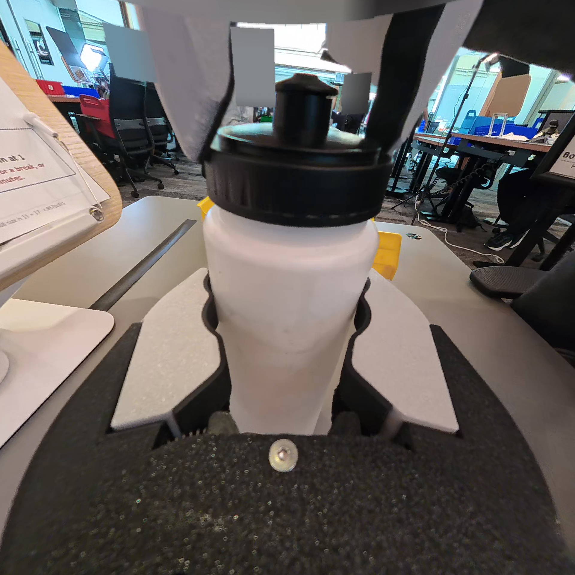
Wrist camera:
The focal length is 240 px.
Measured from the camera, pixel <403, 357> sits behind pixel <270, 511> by 3.3 cm.
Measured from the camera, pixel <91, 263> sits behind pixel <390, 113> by 28.5 cm.
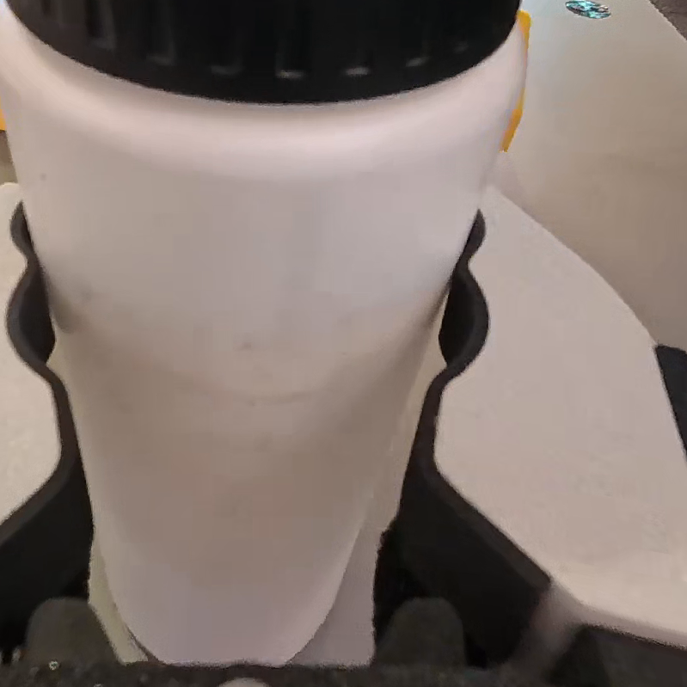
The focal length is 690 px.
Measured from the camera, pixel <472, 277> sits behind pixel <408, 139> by 3.1 cm.
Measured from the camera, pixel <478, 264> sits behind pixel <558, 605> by 3.7 cm.
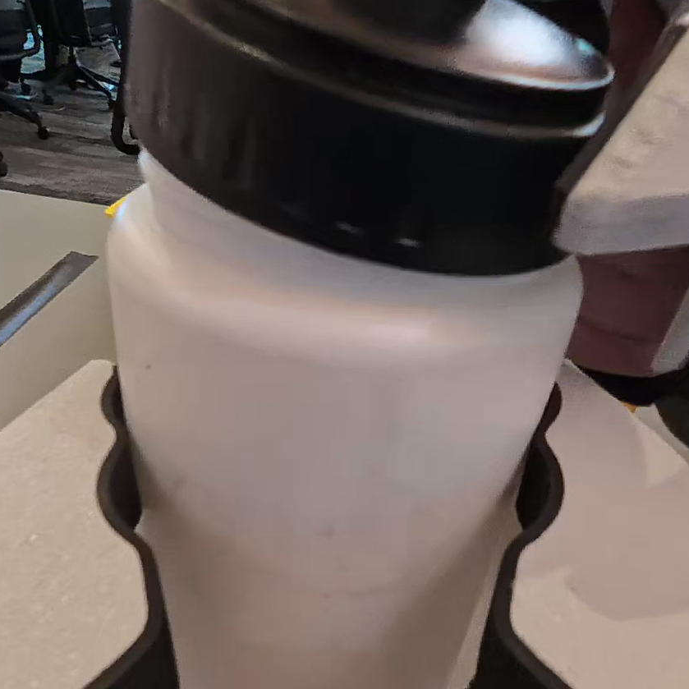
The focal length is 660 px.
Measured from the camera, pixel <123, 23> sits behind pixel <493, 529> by 247.4 cm.
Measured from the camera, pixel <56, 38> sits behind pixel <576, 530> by 422.0 cm.
